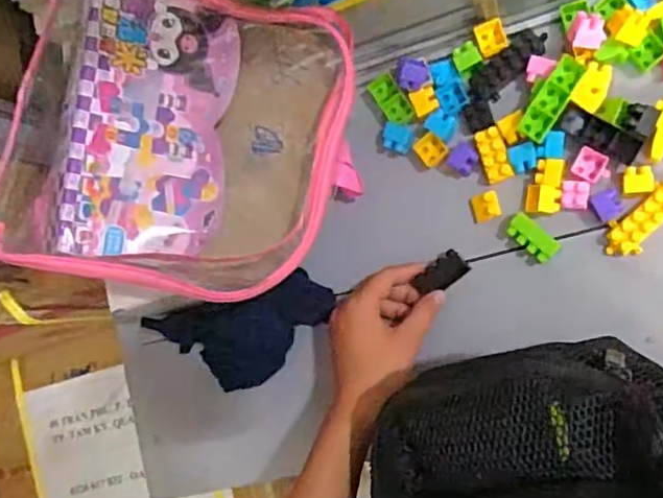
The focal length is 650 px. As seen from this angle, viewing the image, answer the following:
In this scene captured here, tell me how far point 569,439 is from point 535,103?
0.808 ft

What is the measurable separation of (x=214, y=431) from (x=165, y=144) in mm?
252

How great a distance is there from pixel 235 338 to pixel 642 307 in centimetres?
32.4

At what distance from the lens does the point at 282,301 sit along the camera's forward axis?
0.54 meters

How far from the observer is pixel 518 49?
0.47 m

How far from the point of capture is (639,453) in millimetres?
279

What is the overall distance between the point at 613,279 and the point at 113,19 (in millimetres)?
393

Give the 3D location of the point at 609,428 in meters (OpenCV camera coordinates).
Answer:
(0.136, 0.088, 0.295)

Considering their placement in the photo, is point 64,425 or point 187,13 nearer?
point 187,13

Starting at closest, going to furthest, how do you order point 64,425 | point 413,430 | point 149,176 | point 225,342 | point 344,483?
point 413,430 → point 344,483 → point 149,176 → point 225,342 → point 64,425

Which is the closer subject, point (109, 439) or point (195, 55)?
point (195, 55)

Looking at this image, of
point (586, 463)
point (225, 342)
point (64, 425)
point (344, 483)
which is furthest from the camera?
point (64, 425)

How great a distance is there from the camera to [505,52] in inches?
18.67

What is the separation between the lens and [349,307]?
1.495 ft

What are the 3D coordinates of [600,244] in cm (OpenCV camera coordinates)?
(19.9, -0.3, 45.2)

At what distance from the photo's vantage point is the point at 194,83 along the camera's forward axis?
1.568ft

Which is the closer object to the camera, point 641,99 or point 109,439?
point 641,99

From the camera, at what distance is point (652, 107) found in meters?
0.42

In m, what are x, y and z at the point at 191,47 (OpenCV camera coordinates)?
(-0.093, -0.139, 0.480)

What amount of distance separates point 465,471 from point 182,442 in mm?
331

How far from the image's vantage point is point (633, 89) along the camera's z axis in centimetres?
44.0

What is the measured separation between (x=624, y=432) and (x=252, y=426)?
0.35 metres

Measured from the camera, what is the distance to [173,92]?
0.47 metres
